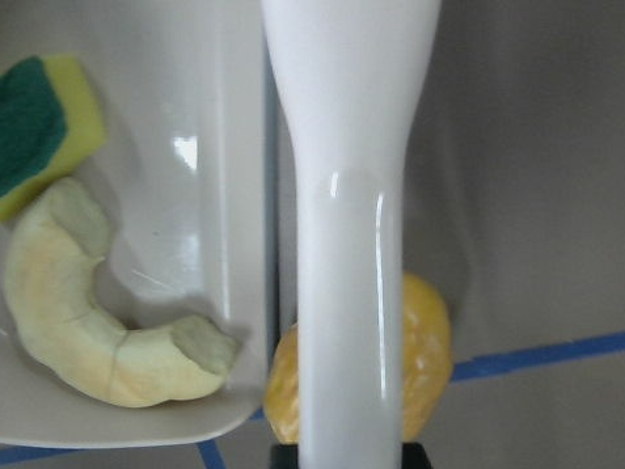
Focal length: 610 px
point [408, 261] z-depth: 10.2 inches
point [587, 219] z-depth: 9.7 inches
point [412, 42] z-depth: 4.7 inches
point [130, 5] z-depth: 9.2 inches
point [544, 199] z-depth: 9.7 inches
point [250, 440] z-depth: 11.8 inches
